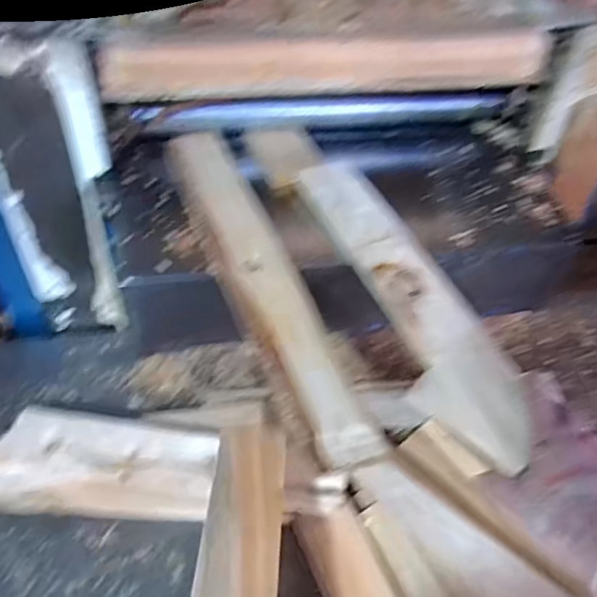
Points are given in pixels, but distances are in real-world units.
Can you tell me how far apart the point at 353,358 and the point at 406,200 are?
252 mm

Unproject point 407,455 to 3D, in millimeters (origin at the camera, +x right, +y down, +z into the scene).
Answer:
(137, 198, 728)

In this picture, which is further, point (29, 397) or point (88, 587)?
point (29, 397)

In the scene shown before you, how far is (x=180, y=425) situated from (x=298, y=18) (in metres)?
0.49

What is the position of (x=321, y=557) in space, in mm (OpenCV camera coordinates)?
(25, 285, 637)

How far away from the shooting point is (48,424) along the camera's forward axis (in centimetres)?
70.1

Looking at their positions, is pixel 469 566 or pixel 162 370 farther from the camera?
pixel 162 370

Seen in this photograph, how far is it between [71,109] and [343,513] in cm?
53.5

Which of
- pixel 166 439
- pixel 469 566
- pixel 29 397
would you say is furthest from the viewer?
pixel 29 397

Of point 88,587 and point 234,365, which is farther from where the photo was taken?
point 234,365

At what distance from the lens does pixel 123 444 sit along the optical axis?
0.69m

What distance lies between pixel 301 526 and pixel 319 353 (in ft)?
0.79

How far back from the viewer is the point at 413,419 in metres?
0.78

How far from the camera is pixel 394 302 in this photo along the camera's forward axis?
598 mm

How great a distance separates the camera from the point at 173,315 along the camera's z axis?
2.152 feet

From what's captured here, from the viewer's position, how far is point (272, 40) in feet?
2.13

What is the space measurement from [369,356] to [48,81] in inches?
22.11

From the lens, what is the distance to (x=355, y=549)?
2.100 ft

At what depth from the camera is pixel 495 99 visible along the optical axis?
0.77 metres

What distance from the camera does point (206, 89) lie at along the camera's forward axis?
680mm

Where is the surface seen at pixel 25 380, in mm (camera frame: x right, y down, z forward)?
(-378, 114, 800)

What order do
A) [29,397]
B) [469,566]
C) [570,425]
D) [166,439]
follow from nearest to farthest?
1. [570,425]
2. [469,566]
3. [166,439]
4. [29,397]

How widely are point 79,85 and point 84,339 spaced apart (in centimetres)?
39.5
